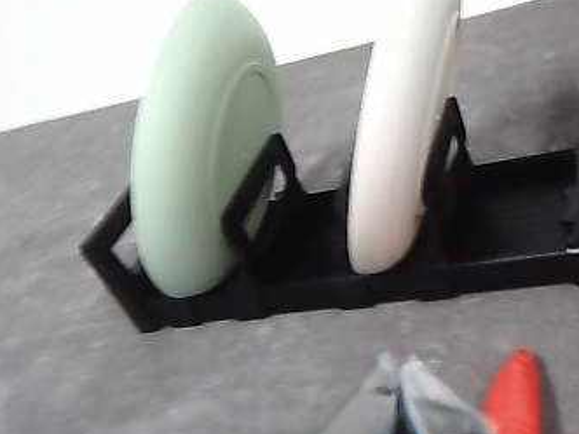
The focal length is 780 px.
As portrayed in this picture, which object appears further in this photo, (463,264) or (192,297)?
(192,297)

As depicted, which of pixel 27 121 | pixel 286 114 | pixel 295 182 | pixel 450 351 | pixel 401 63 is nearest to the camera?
pixel 401 63

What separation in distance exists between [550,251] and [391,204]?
0.330 ft

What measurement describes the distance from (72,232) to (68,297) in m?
0.108

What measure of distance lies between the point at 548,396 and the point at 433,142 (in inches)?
6.01

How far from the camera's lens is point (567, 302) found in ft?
1.354

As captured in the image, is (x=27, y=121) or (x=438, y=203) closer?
(x=438, y=203)

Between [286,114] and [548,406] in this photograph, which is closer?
[548,406]

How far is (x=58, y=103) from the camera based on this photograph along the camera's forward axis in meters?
1.002

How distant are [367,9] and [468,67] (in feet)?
0.543

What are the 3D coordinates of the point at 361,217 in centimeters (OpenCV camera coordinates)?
(3.6, 0.0, 39.0)

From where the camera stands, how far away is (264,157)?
538 millimetres

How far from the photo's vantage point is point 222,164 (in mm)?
481

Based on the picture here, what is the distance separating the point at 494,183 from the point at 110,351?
285mm

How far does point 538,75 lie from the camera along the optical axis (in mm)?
623

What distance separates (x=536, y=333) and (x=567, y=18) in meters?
0.385

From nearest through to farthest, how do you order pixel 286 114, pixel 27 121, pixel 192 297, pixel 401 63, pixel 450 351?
pixel 401 63 < pixel 450 351 < pixel 192 297 < pixel 286 114 < pixel 27 121

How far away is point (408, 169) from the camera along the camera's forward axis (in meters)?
0.386

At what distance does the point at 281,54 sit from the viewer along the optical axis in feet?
2.854

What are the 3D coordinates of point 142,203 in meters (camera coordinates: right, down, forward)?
(-0.078, -0.007, 0.439)

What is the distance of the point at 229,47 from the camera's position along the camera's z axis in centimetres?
46.2

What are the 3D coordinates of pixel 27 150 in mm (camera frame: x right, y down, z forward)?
(-298, -76, 963)

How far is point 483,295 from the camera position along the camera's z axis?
0.447m
